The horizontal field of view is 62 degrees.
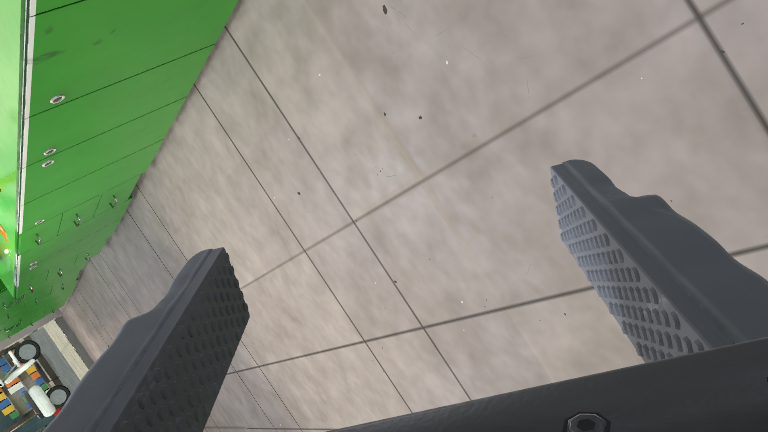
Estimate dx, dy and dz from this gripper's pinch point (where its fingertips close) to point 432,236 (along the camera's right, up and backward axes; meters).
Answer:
(0.146, -0.055, -1.777)

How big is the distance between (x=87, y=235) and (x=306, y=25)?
271.3 cm

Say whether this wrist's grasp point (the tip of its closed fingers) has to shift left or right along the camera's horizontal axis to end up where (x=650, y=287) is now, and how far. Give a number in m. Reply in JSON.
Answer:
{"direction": "right", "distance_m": 0.043}

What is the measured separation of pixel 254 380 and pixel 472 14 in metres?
3.066

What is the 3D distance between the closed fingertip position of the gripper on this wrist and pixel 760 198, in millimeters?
1232

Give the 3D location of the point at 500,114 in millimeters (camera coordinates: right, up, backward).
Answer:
(280, 244, -1537)

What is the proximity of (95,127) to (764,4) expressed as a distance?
6.772 feet

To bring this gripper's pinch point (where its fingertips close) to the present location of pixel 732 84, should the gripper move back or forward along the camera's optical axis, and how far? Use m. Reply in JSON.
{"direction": "forward", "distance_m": 0.947}

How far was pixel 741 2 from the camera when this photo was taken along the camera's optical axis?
41.70 inches

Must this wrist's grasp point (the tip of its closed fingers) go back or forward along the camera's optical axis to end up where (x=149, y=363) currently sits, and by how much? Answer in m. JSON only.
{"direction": "back", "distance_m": 0.057}

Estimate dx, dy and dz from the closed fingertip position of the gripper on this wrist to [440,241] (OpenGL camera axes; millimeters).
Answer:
(169, -70, -1761)

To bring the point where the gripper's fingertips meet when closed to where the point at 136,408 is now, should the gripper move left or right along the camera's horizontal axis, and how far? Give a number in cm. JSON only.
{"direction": "left", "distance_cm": 4.9}

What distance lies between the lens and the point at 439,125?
1702 millimetres

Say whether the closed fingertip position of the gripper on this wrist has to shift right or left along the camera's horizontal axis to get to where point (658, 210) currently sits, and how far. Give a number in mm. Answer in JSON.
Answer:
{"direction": "right", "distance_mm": 54}

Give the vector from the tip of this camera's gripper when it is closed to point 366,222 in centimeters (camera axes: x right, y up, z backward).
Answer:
(-6.3, -1.4, -199.8)

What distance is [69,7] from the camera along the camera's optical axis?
1456mm

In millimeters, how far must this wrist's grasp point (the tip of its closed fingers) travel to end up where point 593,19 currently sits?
1210

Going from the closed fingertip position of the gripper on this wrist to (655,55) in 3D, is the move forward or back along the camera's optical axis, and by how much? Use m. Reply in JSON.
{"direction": "forward", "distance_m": 1.018}

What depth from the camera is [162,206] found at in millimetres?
3560

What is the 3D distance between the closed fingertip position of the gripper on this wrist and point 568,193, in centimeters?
5.2
